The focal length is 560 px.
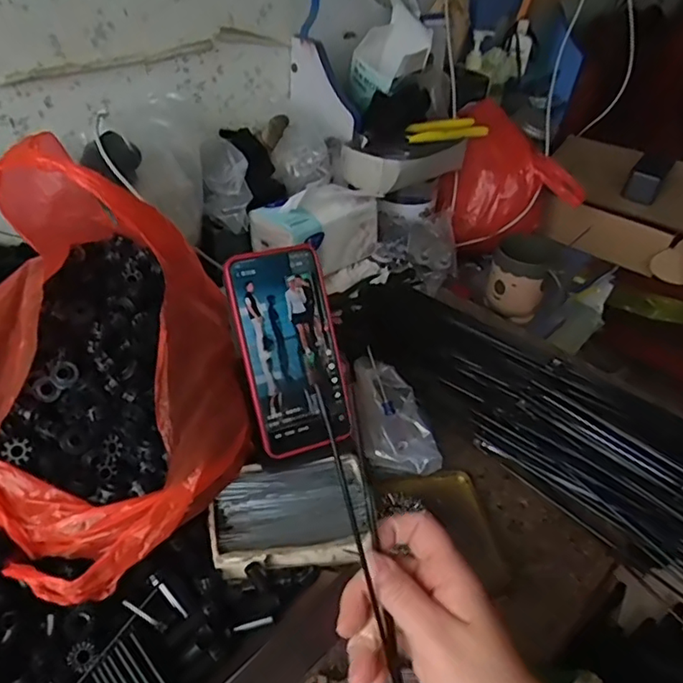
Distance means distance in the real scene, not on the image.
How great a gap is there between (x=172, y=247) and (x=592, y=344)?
4.377 ft

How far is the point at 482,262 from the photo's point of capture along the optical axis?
3.058 feet

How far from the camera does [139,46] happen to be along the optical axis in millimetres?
640

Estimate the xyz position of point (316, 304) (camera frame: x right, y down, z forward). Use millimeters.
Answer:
(-20, -30, 462)

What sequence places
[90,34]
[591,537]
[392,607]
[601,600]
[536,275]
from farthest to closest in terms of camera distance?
[601,600]
[536,275]
[90,34]
[591,537]
[392,607]

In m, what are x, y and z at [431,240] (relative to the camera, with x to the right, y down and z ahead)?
(0.125, -0.139, 0.775)

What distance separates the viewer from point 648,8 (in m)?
1.51

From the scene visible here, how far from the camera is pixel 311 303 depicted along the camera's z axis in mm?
460

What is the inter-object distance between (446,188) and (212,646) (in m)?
0.71

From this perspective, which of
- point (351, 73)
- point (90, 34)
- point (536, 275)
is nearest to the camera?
point (90, 34)

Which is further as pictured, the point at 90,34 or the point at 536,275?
the point at 536,275

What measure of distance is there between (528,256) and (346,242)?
0.29 m

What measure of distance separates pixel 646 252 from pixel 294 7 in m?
0.67

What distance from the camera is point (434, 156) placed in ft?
2.73

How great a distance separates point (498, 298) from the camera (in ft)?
2.63

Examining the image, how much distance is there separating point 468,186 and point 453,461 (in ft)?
1.57

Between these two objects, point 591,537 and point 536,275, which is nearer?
point 591,537

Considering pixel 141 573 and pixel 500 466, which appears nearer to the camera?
pixel 141 573

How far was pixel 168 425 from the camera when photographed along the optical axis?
38.7cm

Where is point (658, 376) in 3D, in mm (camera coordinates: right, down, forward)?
(837, 92, 1480)

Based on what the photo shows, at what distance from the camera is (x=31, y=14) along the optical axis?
550 mm

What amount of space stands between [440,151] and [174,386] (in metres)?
0.59

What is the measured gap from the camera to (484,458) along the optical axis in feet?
1.75
